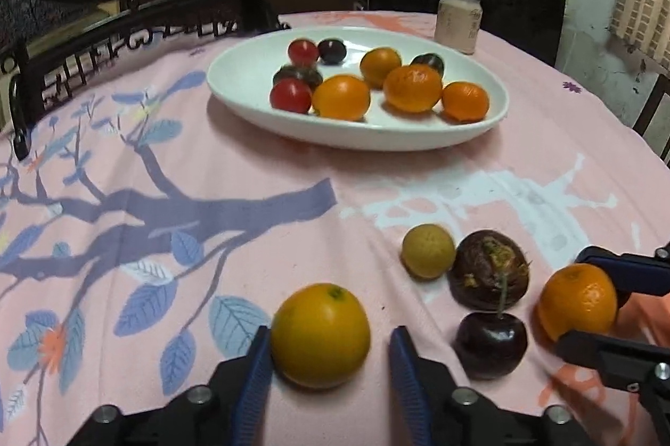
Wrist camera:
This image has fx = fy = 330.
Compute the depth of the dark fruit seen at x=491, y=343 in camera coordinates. 0.107 m
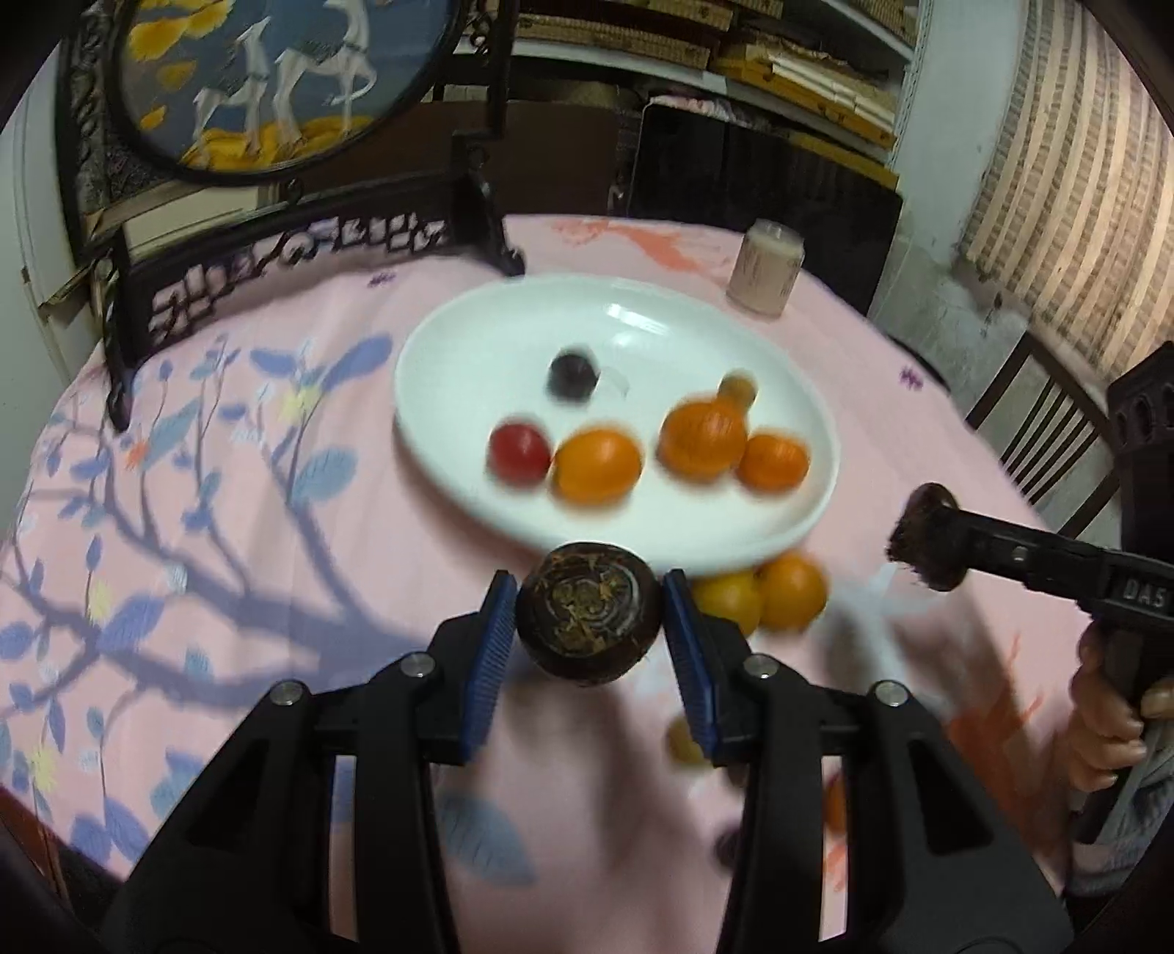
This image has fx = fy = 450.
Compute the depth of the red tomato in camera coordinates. 0.196 m
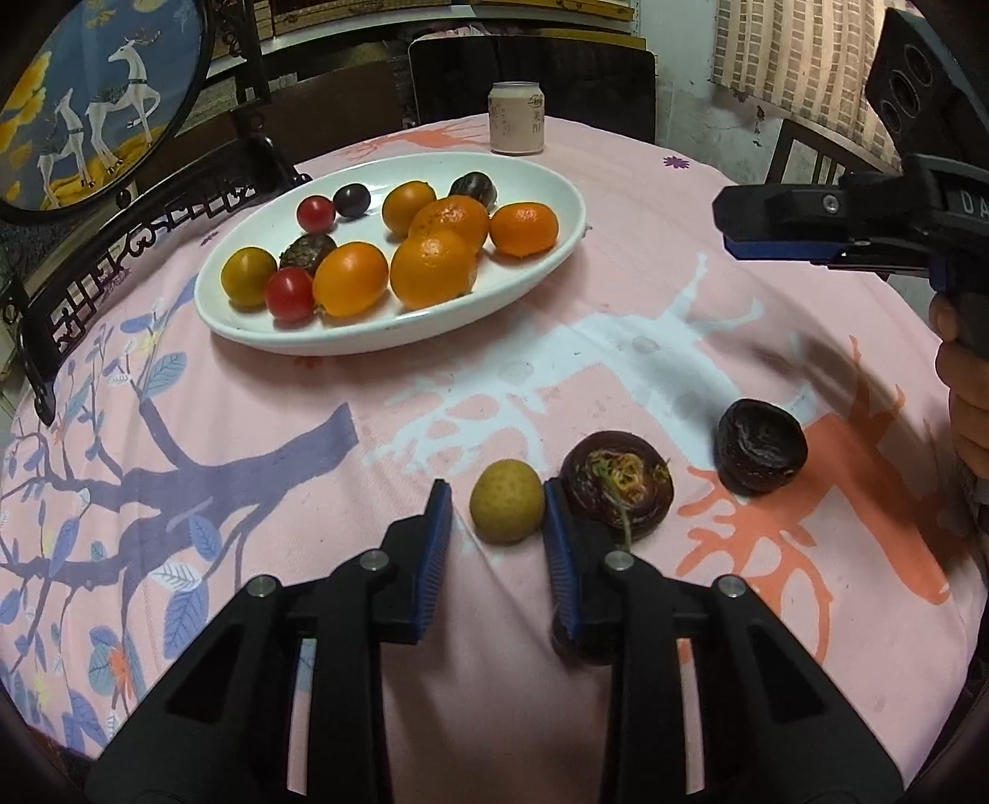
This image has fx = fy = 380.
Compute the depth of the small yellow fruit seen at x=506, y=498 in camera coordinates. 0.109 m
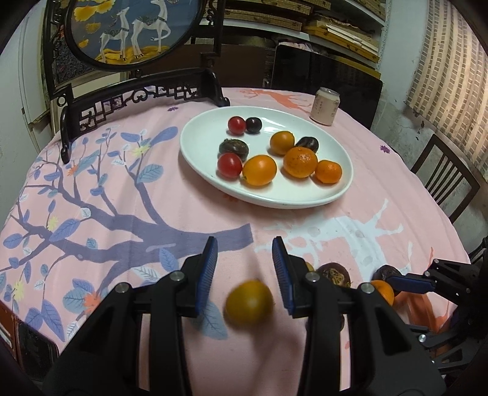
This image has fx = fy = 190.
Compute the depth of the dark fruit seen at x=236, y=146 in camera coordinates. 0.234 m
